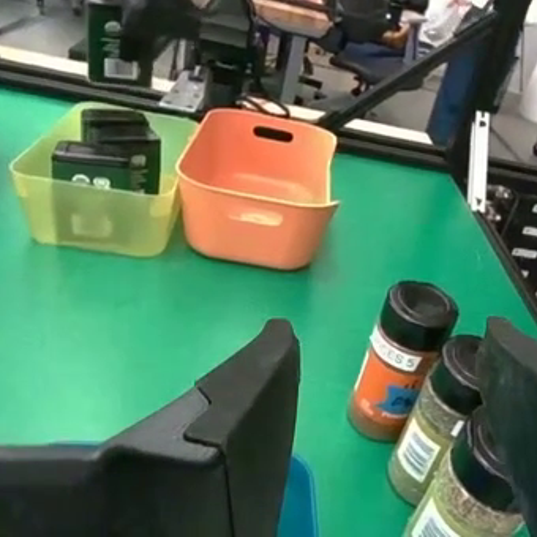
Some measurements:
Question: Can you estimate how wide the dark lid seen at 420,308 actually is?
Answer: 4.2cm

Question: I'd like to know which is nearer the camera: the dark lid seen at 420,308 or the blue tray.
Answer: the blue tray

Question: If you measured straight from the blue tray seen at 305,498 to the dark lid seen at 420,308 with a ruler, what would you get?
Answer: 12.4cm

